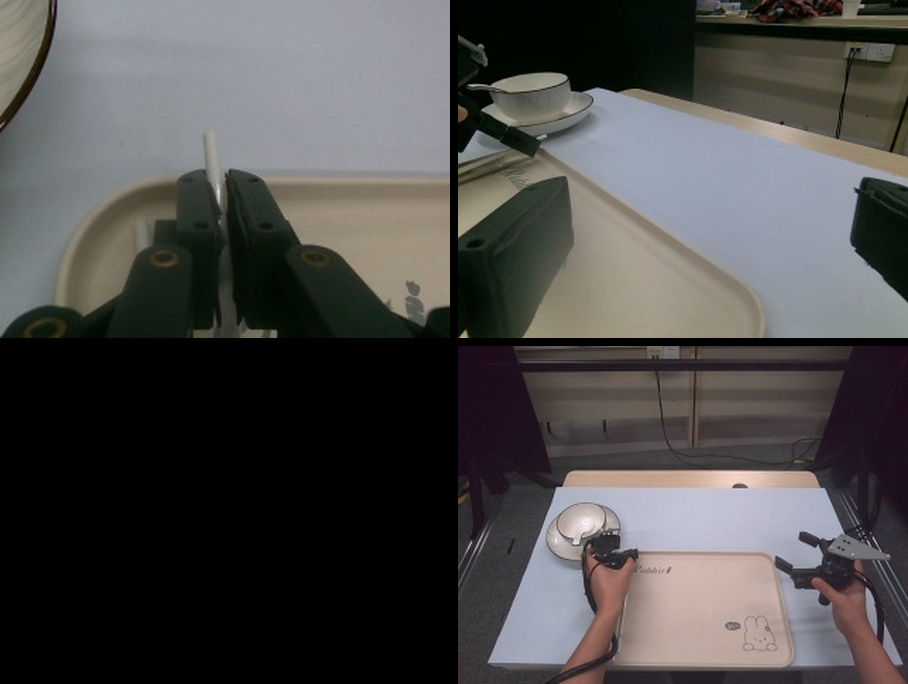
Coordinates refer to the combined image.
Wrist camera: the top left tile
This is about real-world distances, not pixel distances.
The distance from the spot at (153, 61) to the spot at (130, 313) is 0.12 m.
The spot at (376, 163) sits 0.18 m from the camera.
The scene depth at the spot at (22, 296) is 0.10 m.
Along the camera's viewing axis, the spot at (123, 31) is 0.16 m out.
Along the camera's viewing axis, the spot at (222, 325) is 0.09 m out.
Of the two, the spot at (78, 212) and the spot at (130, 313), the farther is the spot at (78, 212).
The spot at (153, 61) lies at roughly 0.16 m from the camera.
